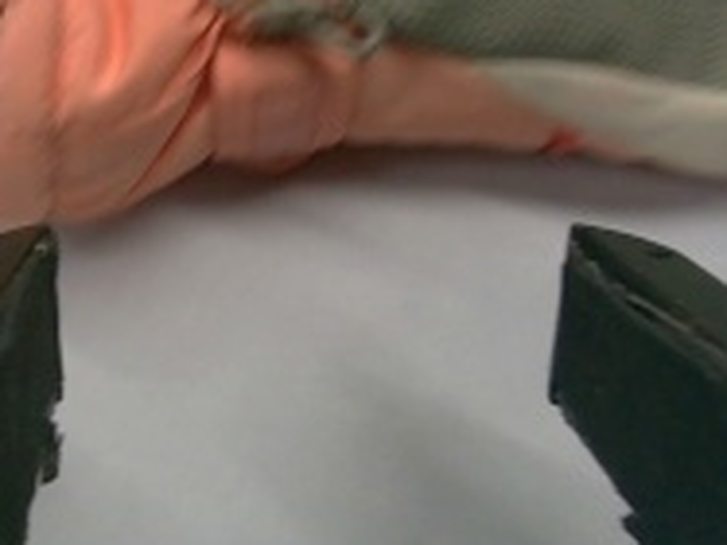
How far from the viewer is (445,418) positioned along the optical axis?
15.0 cm

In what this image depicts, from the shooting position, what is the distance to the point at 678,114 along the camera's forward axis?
0.145 meters

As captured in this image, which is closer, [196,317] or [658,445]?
[658,445]

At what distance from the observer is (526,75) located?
0.139m

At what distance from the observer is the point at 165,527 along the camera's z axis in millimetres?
137

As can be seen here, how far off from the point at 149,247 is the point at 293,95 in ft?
0.147

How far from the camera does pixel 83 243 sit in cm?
15.7

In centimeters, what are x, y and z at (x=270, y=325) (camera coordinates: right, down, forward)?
(-1.7, 1.0, 15.6)

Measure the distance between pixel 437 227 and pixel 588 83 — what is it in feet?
0.133

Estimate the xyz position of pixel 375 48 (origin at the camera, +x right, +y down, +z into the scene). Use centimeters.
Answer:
(0.2, -3.5, 13.3)

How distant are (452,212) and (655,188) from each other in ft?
0.130

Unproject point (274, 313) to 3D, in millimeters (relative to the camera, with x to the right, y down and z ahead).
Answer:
(-17, 8, 157)

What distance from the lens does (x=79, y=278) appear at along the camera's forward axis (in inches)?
6.05

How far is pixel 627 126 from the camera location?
147mm

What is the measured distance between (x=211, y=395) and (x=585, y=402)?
0.072 meters

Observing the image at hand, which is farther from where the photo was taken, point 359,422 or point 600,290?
point 359,422

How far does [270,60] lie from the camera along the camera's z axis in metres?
0.132

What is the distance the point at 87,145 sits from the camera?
127 mm

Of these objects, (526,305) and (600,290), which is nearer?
(600,290)

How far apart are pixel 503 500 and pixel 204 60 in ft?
0.281

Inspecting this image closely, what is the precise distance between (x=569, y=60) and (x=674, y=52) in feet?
0.061
